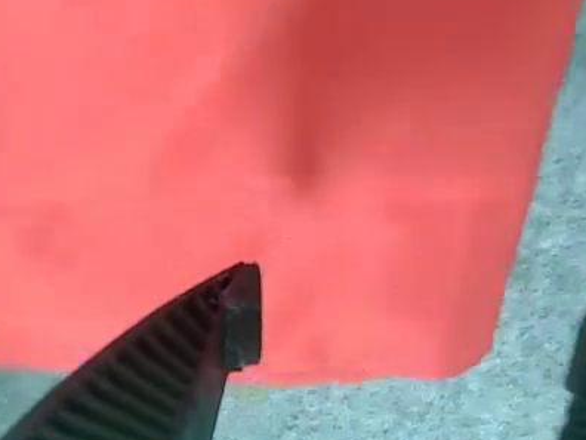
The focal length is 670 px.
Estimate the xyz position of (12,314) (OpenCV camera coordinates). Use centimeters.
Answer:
(-7.4, 2.5, 18.0)

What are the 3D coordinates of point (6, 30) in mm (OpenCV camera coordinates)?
(-61, -40, 142)

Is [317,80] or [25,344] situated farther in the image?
[25,344]

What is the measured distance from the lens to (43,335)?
7.25 inches

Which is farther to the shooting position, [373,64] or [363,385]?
[363,385]

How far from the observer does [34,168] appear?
0.16 m

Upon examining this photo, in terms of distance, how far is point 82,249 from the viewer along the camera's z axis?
0.17 metres

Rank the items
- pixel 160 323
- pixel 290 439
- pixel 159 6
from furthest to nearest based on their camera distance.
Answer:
pixel 290 439 → pixel 159 6 → pixel 160 323

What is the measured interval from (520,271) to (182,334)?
9.8 cm

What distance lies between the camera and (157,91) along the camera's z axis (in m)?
0.15

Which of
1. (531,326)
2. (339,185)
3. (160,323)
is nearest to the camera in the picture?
(160,323)

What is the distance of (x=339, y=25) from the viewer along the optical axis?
140 mm

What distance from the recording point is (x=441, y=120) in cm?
15.0

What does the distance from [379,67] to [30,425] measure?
9.7cm

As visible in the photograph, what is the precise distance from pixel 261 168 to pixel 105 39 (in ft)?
0.15

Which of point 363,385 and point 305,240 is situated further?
point 363,385

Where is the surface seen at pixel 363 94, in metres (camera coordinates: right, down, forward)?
(0.016, -0.028, 0.147)

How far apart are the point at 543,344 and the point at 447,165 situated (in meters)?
0.06

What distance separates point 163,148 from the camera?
6.11 inches

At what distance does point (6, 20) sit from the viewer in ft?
0.46

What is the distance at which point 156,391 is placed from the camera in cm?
9.8

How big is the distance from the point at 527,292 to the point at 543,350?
2.1 cm
